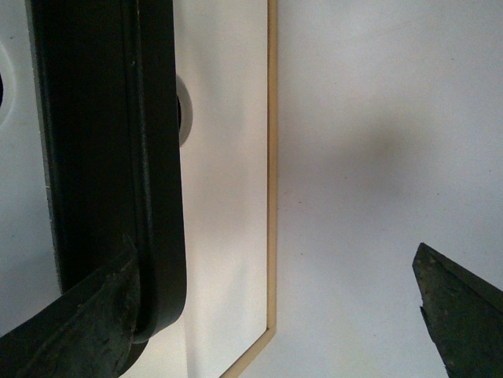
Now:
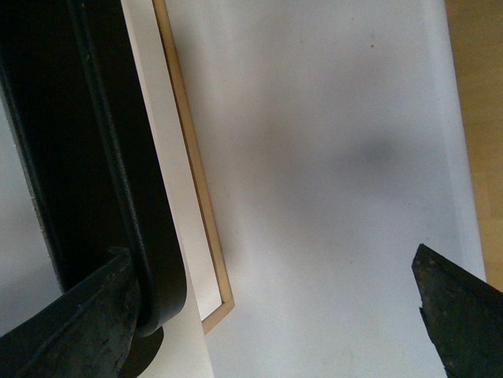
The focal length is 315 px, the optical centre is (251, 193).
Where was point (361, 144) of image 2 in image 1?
[502, 198]
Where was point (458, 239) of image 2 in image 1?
out of view
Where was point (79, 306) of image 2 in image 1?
on the gripper
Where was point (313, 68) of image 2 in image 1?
[465, 96]
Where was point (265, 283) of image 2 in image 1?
[322, 321]
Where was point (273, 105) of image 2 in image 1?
[394, 126]
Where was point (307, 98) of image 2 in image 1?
[445, 128]
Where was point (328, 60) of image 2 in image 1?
[488, 91]
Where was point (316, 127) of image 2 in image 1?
[445, 165]
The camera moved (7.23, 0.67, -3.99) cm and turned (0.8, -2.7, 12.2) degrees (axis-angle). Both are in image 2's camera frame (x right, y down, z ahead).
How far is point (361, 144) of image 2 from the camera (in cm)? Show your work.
In image 1: (502, 198)
Lens distortion: small
With the camera's turn undone = (502, 198) rotated by (-0.8, 2.7, -12.2) degrees = (523, 146)
Shift in x = 523 - 361 = 162 px
Pixels from centre = 523 - 251 = 272 px
Depth = (focal length * move right - pixels from centre * move ahead) / shift = (315 * 7.23 - 272 * (-3.99)) / 162 = (2277.45 - (-1085.28)) / 162 = 3362.73 / 162 = 20.8 cm
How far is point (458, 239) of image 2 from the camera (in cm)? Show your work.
In image 1: out of view, so can't triangulate
Estimated depth ≈ 18.6 cm
